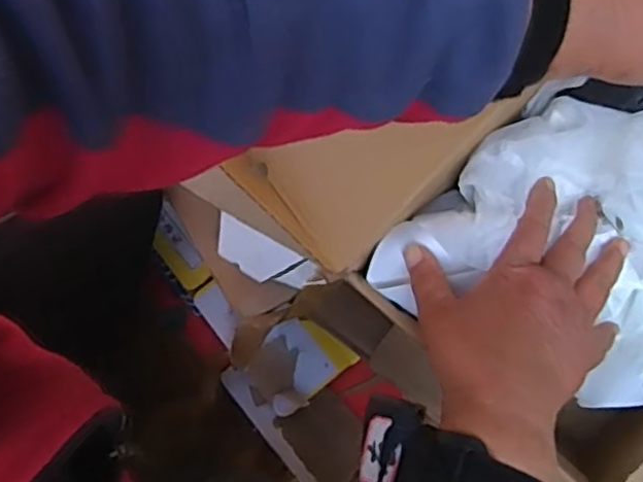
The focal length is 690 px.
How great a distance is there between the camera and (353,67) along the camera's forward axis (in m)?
0.262

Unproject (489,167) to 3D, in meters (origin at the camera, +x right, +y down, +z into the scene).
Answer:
(0.105, -0.046, 0.423)

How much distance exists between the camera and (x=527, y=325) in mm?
370

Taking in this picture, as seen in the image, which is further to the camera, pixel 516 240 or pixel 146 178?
pixel 516 240

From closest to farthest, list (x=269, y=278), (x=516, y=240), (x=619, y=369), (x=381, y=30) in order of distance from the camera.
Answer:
(x=381, y=30)
(x=516, y=240)
(x=619, y=369)
(x=269, y=278)

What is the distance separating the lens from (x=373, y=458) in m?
0.371

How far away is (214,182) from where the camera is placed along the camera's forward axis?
1.922ft

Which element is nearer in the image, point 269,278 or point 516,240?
point 516,240

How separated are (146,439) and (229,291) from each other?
0.188 m

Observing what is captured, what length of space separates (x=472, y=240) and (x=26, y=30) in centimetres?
28.6

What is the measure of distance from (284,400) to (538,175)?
0.954ft

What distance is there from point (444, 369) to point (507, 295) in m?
0.056

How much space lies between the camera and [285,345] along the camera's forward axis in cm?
61.2

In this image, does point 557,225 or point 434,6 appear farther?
point 557,225

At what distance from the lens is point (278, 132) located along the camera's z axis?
30.7 centimetres

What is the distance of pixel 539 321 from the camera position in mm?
373

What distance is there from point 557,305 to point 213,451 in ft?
1.289

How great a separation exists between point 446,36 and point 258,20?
79mm

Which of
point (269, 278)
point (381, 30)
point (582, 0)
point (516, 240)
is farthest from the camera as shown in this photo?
point (269, 278)

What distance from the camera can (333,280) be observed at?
56.9cm

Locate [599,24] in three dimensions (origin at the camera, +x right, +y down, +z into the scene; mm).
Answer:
(131, -102, 317)

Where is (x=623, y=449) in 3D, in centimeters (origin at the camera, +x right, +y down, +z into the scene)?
(19.1, 13.1, 43.0)

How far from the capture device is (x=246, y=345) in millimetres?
571
